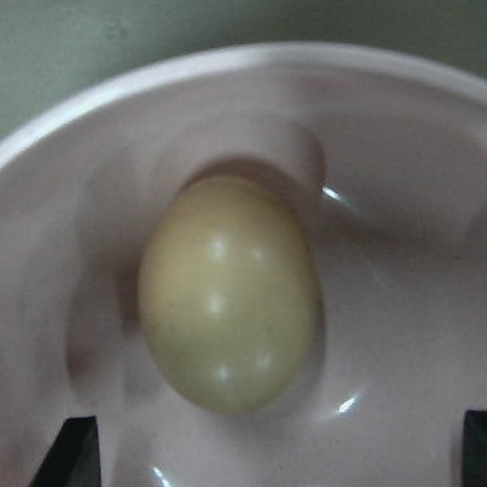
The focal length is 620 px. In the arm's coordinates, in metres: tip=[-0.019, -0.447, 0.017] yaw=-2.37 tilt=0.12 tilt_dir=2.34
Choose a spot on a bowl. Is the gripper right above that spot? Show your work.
Bowl: pixel (482, 245)
Going straight down, the gripper lands at: (272, 401)
Error right in the image ~ 0.047 m
Error up in the image ~ 0.052 m
Image right, in the arm's axes = (cos(yaw), sin(yaw)) = (cos(-2.37), sin(-2.37)) = (-0.717, -0.697)
Image up, in the arm's axes = (-sin(yaw), cos(yaw)) = (0.697, -0.717)
Move = error right * image right + error up * image up = 0.047 * (-0.717, -0.697) + 0.052 * (0.697, -0.717) = (0.003, -0.070) m
Target = tip + move = (-0.019, -0.447) + (0.003, -0.070) = (-0.016, -0.517) m
Length of the move = sqrt(0.003**2 + (-0.070)**2) = 0.070 m
Lined up (within 0.02 m)? 0.070 >= 0.02, so no
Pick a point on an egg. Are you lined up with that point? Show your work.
Egg: pixel (229, 285)
Going straight down, the gripper lands at: (272, 401)
Error right in the image ~ -0.011 m
Error up in the image ~ 0.046 m
Image right, in the arm's axes = (cos(yaw), sin(yaw)) = (cos(-2.37), sin(-2.37)) = (-0.717, -0.697)
Image up, in the arm's axes = (-sin(yaw), cos(yaw)) = (0.697, -0.717)
Move = error right * image right + error up * image up = -0.011 * (-0.717, -0.697) + 0.046 * (0.697, -0.717) = (0.040, -0.025) m
Target = tip + move = (-0.019, -0.447) + (0.040, -0.025) = (0.021, -0.472) m
Length of the move = sqrt(0.040**2 + (-0.025)**2) = 0.047 m
Lined up (within 0.02 m)? 0.047 >= 0.02, so no
